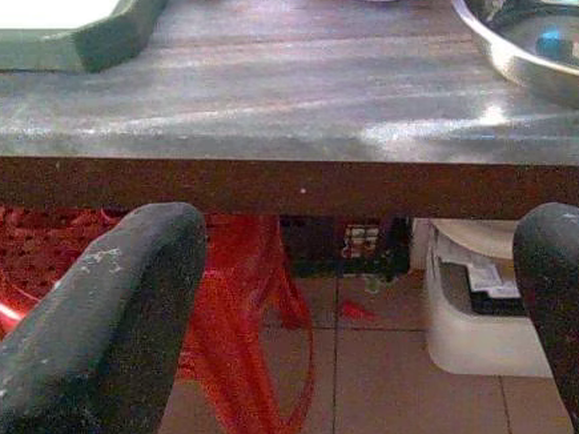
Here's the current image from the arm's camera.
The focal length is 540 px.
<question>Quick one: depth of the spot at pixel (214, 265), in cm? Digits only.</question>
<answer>50</answer>
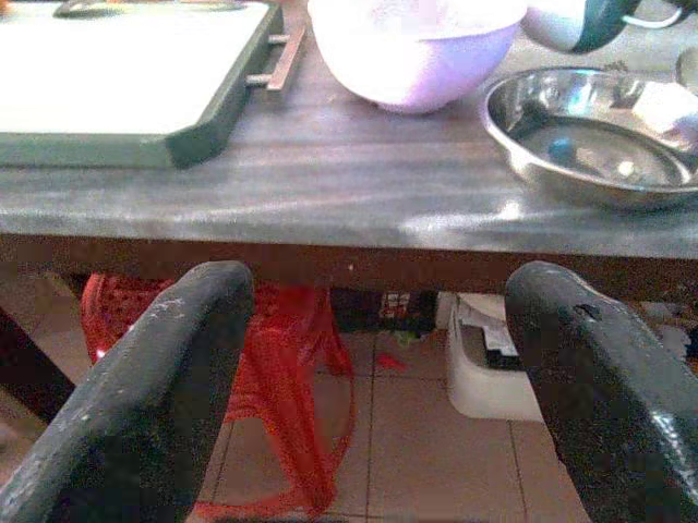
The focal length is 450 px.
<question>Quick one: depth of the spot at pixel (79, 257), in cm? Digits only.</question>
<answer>26</answer>
